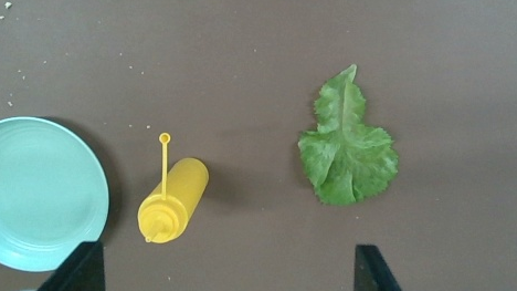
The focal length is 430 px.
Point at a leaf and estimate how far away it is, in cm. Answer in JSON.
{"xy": [350, 159], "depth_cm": 52.3}
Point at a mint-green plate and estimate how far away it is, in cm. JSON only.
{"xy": [29, 182], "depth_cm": 54.2}
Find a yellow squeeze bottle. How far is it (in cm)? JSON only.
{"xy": [166, 211], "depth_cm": 38.9}
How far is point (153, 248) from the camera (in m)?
0.56
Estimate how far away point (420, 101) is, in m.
0.52
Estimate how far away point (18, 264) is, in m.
0.54
